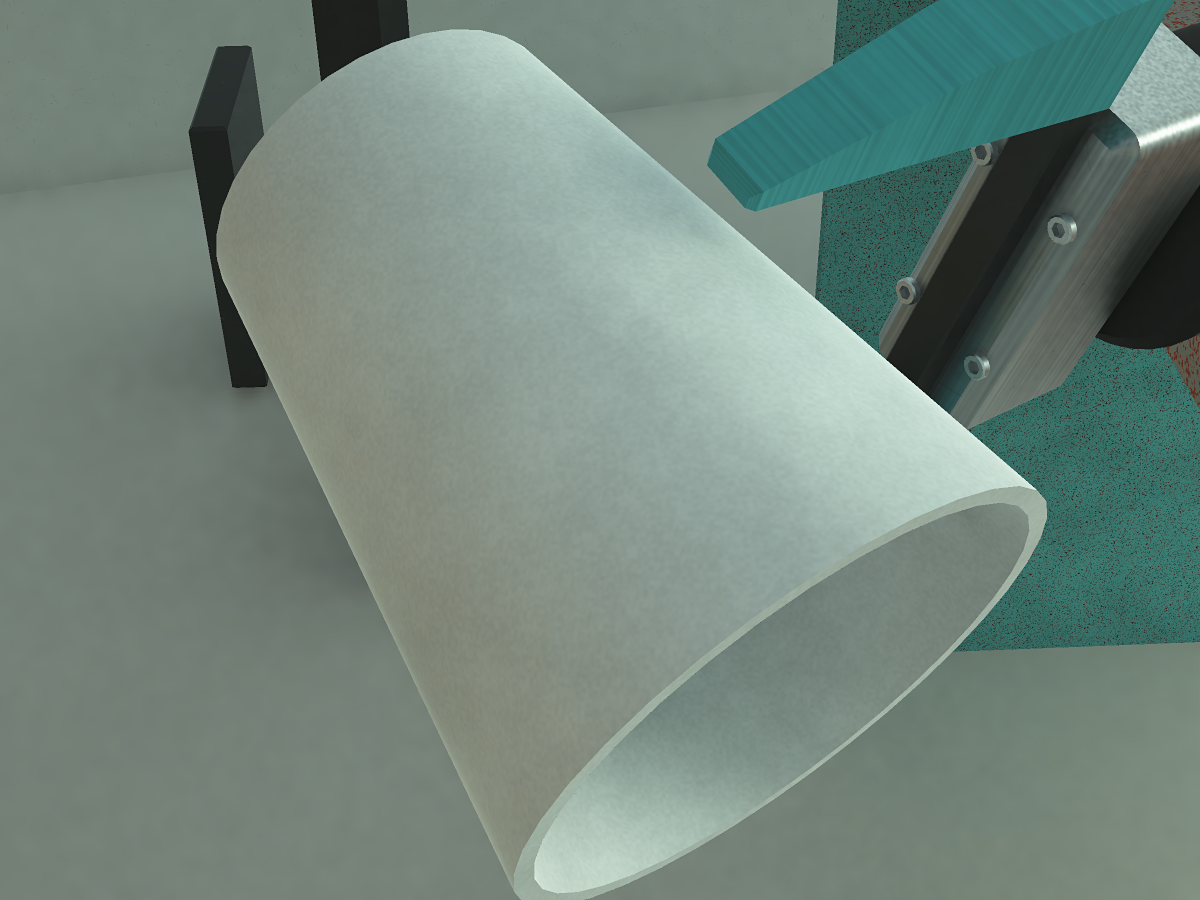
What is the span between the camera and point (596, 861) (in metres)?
0.240

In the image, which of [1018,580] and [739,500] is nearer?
[739,500]

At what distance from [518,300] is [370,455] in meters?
0.028

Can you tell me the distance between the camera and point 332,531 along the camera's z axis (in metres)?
1.959

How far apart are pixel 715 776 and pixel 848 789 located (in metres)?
1.425

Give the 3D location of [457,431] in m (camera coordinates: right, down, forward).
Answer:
(-0.018, -0.002, 0.208)

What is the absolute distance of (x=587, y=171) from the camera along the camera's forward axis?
226 millimetres

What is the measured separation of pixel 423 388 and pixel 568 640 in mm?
40

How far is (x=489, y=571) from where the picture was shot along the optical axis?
20.1 centimetres

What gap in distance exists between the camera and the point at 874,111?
8.59 inches

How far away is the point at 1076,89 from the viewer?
0.237m

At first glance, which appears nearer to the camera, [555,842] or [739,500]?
[739,500]

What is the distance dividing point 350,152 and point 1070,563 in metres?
1.584

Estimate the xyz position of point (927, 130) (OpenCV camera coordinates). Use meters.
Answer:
(0.043, -0.042, 0.224)

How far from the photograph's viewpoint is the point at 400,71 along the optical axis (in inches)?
9.30

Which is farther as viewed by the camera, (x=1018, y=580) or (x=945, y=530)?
(x=1018, y=580)

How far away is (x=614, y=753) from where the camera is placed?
25.5 centimetres
